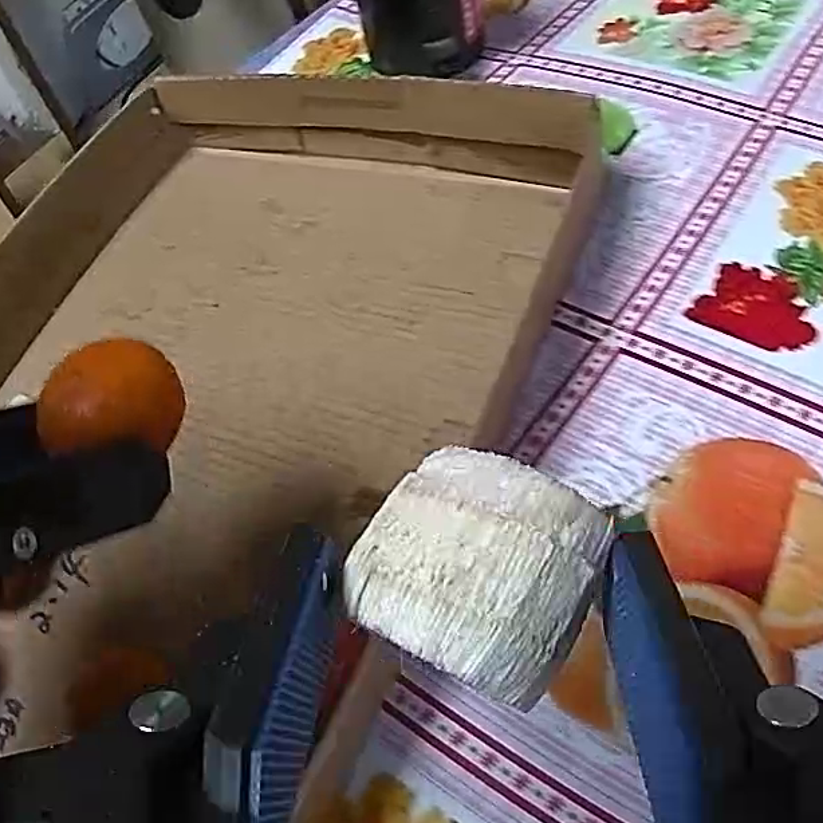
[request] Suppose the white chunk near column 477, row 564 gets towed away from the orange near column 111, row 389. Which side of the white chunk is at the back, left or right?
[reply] left
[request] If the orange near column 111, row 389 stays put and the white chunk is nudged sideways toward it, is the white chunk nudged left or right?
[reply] left
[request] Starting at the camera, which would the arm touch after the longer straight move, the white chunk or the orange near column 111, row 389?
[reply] the orange
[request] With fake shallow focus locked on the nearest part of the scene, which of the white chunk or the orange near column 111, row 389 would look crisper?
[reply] the white chunk
